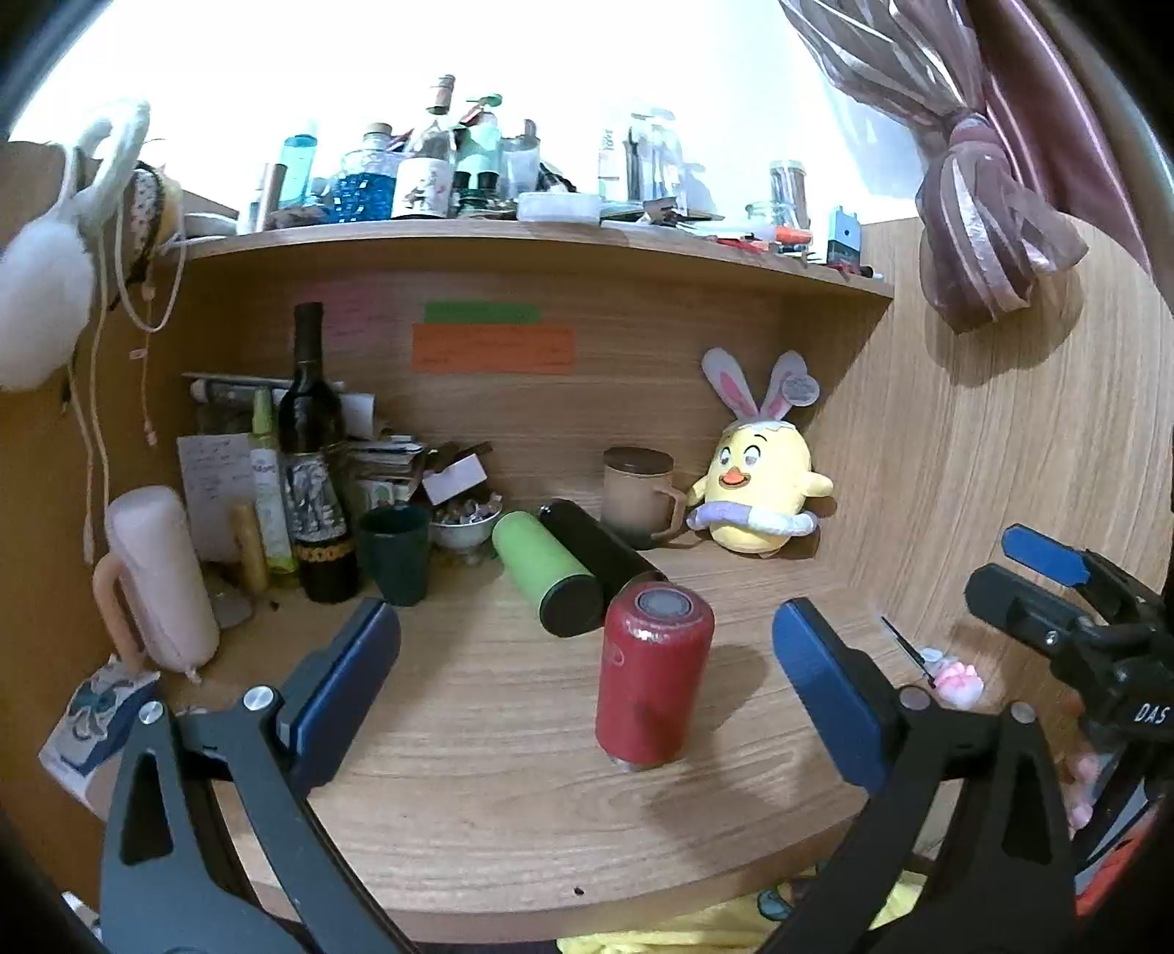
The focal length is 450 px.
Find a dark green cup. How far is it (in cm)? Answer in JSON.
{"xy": [385, 555], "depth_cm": 38.8}
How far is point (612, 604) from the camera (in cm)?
24.1
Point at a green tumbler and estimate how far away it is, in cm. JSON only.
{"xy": [556, 584], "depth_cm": 38.5}
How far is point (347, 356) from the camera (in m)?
0.509
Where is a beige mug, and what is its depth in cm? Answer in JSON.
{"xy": [642, 501], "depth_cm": 55.4}
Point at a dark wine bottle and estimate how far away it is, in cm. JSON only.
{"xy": [312, 432], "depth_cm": 35.5}
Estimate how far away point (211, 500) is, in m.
0.364
